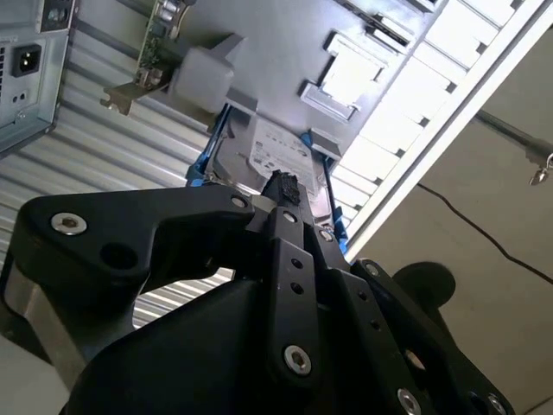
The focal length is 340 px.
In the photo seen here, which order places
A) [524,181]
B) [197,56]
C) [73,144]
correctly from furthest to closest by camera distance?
[524,181], [73,144], [197,56]

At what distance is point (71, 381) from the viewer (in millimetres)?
61

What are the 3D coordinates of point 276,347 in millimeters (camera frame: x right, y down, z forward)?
(0, 26, 63)

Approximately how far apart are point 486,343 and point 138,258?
88.89 inches

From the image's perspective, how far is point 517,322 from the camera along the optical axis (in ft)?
5.76

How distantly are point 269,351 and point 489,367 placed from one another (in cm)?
244.4

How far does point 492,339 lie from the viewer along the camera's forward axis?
71.91 inches

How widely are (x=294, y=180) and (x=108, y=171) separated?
29.9cm

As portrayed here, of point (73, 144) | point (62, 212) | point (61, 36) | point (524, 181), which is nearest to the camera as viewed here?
point (62, 212)

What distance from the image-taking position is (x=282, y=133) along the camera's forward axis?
1.082 feet

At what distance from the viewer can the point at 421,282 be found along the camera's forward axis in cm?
157.2

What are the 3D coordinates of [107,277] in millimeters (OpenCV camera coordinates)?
(-31, 13, 62)

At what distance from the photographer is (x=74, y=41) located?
0.31m

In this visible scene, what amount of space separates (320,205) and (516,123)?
1260 mm

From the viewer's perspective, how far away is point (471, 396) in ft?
0.26

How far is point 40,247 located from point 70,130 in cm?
35.2

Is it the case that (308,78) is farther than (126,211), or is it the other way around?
(308,78)

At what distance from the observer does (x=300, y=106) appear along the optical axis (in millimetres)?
337

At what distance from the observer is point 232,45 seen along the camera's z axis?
0.820ft

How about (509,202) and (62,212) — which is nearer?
(62,212)

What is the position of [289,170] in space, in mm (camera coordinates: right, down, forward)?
(11, -29, 273)

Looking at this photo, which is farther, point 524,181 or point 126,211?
point 524,181
